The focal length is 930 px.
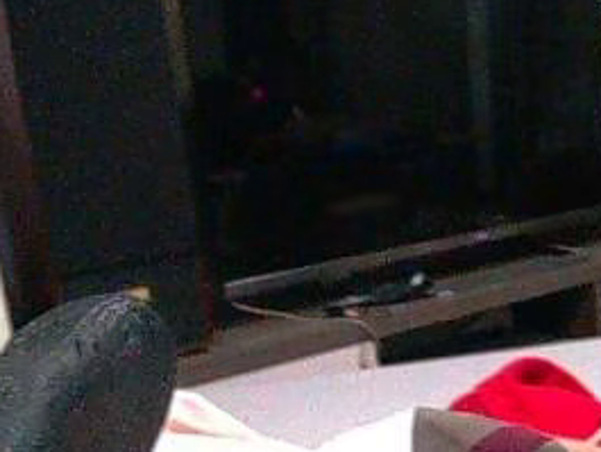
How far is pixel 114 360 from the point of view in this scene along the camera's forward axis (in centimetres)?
8.6

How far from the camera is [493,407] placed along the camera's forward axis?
41.9 centimetres

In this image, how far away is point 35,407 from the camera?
7.4cm

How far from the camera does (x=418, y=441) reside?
30.3 cm
